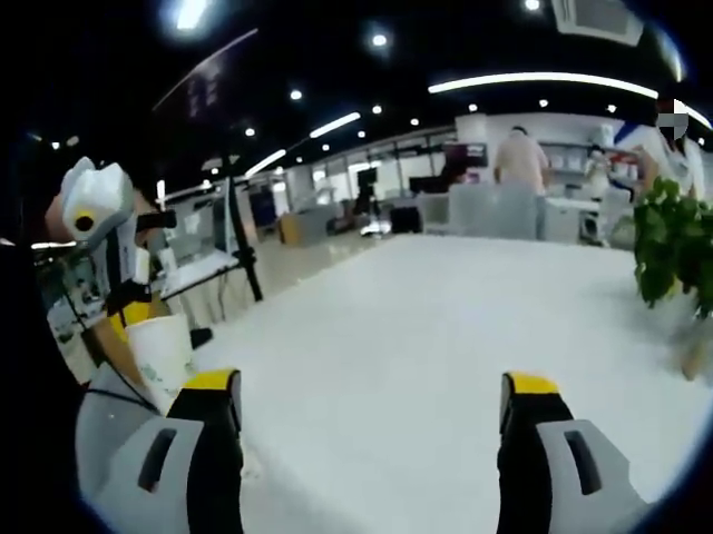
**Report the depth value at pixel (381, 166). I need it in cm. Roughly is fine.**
540 cm

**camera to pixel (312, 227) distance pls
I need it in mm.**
5140 mm

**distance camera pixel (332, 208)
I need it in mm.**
5242 mm

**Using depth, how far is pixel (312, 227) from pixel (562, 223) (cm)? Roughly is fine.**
469 cm

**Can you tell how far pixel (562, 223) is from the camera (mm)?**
1905 mm

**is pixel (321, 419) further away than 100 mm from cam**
Yes

